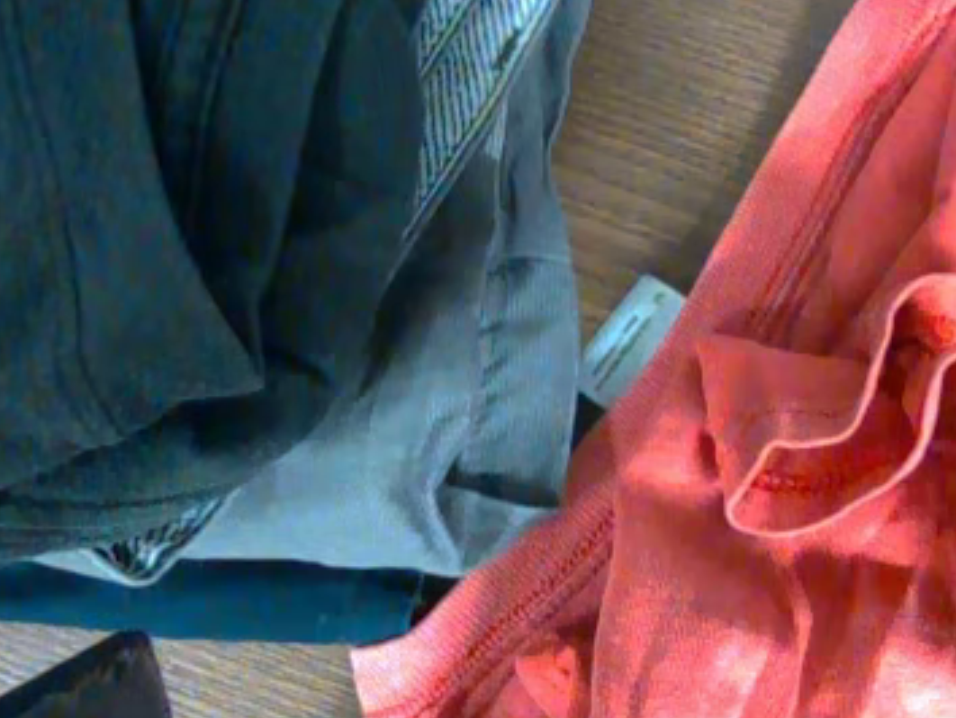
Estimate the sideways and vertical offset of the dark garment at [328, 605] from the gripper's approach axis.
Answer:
left 2.2 inches / down 2.1 inches
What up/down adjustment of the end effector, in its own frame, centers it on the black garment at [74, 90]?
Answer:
up 1.9 inches
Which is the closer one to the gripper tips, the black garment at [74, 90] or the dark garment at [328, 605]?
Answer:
the dark garment
